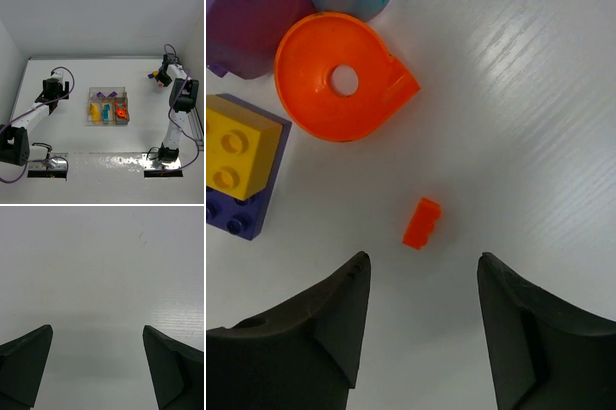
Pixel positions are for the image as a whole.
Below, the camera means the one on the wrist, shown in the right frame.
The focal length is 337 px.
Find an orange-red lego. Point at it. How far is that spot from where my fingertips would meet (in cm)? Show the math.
Where the fingertips would meet: at (423, 260), depth ≈ 14.9 cm
Orange-red lego: at (422, 223), depth ≈ 16.3 cm
Forward = object depth − fingertip depth = 16.3 − 14.9 = 1.4 cm
Right of the fingertips ≈ -0.1 cm
Down from the fingertips ≈ -1.6 cm
Straight-line distance = √(forward² + right² + down²) = √(1.4² + (-0.1)² + (-1.6)²) = 2.1 cm
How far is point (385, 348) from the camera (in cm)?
19.7
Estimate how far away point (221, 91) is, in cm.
14.9
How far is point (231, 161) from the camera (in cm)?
13.1
